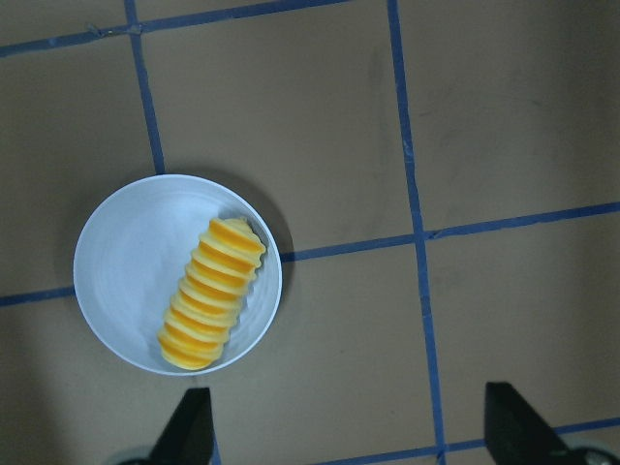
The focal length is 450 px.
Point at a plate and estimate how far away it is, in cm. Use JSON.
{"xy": [137, 241], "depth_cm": 46.2}
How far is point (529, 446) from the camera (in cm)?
11.5
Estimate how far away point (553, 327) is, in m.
0.487
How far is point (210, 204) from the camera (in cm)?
45.4
